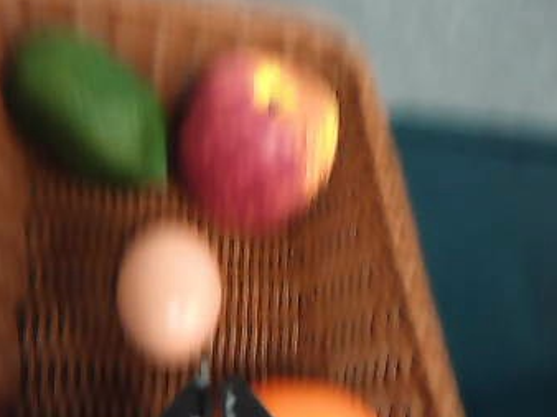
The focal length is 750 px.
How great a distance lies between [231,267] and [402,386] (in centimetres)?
9.5

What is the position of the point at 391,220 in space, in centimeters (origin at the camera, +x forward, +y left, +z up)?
(33.2, -4.9, -0.5)

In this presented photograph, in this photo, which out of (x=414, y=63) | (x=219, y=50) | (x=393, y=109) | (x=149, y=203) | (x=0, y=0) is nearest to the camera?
(x=0, y=0)

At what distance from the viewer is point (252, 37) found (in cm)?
37.0

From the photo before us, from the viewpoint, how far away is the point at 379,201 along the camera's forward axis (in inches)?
13.33

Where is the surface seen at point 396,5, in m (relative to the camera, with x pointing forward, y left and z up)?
(0.506, -0.077, 0.134)

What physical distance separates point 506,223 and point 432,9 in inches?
6.48

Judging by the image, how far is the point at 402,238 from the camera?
33.0 cm

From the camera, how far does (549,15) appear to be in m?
0.564

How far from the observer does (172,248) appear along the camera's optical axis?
29.8 centimetres

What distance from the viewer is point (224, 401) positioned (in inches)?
4.56

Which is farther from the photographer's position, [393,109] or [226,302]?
[393,109]

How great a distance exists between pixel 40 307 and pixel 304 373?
0.120 metres

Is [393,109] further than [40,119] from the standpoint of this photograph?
Yes

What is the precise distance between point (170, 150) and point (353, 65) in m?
0.103

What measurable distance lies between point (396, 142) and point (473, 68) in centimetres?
10.2

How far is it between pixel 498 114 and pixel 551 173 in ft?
0.162

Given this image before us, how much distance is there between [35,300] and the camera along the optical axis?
305 mm

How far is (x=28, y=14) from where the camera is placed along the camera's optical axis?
32.7 cm

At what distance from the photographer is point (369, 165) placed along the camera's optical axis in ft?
1.146

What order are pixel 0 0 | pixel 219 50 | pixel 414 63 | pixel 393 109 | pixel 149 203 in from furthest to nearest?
pixel 414 63
pixel 393 109
pixel 219 50
pixel 149 203
pixel 0 0

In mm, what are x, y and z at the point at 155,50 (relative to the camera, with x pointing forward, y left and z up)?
(361, 60, 77)
